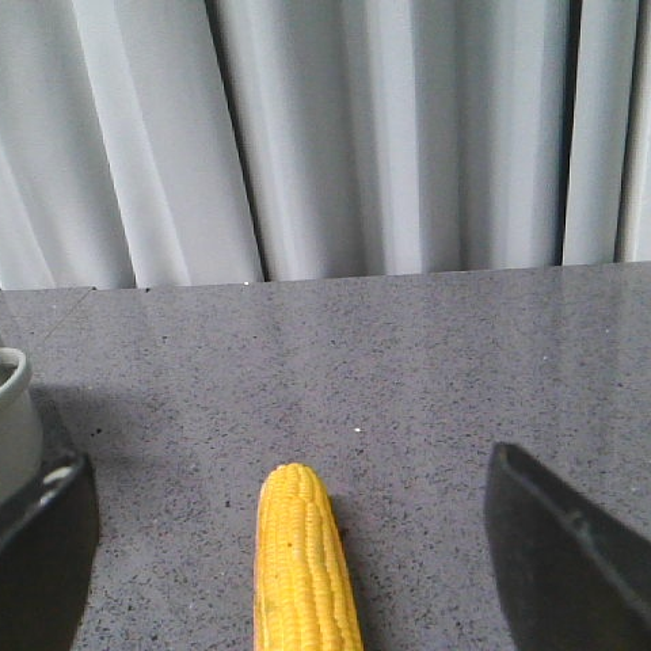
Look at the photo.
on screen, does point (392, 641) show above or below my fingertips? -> Below.
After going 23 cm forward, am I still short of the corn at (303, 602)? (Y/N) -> N.
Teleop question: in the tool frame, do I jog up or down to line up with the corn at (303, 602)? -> Down.
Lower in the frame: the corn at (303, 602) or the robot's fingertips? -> The corn at (303, 602).
